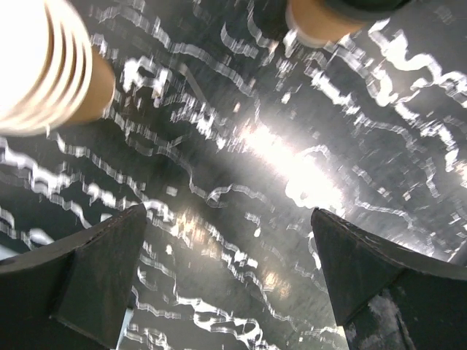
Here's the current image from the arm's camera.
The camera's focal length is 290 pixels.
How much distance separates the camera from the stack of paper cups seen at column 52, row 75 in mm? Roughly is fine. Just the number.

140

